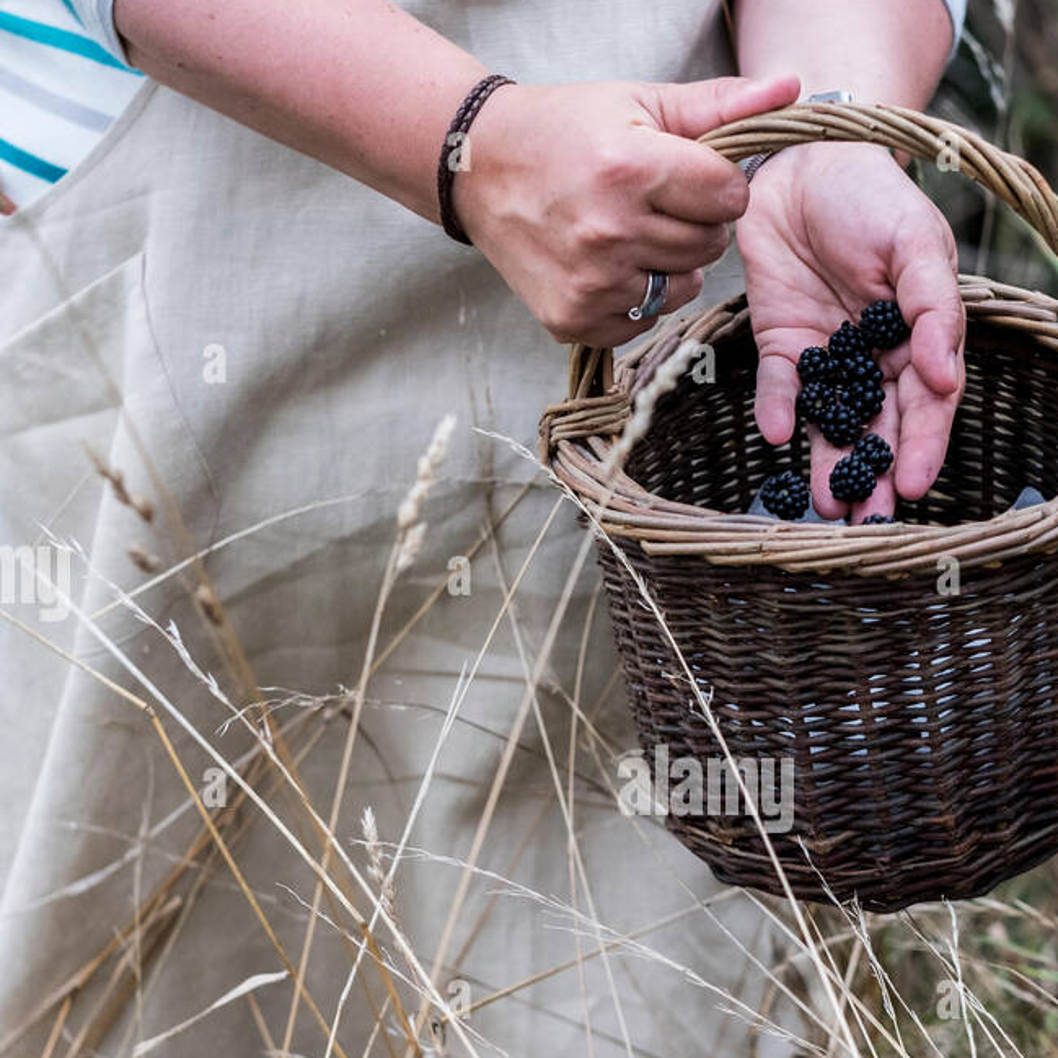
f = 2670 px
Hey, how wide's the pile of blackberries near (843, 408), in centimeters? 5cm
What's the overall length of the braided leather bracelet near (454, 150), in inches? 3in
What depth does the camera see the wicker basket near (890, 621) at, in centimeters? 108cm
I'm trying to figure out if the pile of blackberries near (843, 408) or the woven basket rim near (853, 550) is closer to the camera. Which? the woven basket rim
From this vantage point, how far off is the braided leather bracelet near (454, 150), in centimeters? 111cm
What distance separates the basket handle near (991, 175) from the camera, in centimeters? 110cm
